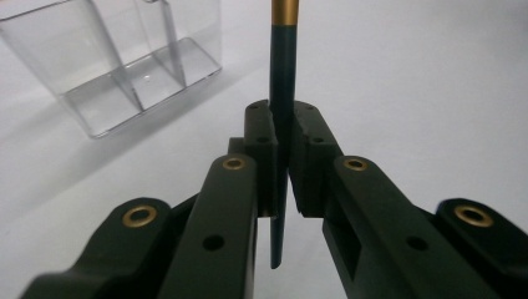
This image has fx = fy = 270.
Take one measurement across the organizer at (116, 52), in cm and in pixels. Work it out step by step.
Actual span: about 13.9 cm
Opposite edges: (30, 68), (219, 68)
Apparent span = 219 - 30 = 189 px
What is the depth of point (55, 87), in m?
0.158
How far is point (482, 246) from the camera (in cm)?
5.4
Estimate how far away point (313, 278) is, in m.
0.173
